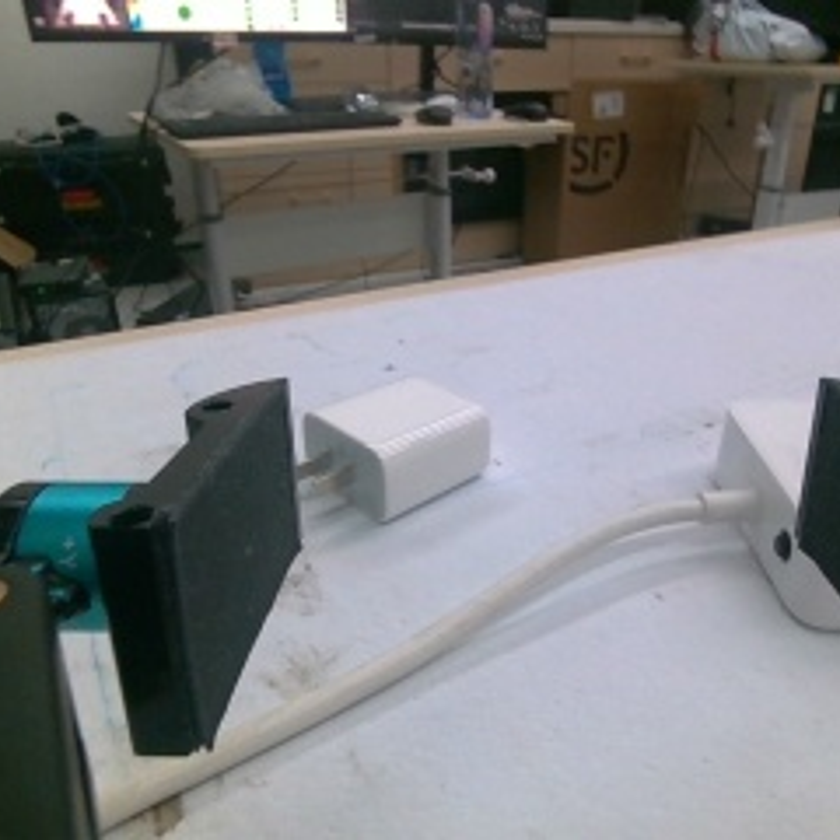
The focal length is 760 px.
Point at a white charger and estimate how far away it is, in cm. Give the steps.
Pixel: (400, 442)
Edge pixels: (335, 472), (486, 417)
Span in pixels = √((486 − 335)² + (472 − 417)²) = 161 px
Actual span ≈ 5.5 cm
Depth = focal length × actual span / span in pixels = 760 × 5.5 / 161 = 26.0 cm
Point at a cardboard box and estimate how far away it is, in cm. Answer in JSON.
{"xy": [614, 166], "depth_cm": 263.9}
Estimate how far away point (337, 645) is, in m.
0.204
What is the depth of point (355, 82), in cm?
238.2
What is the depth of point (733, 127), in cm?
261.3
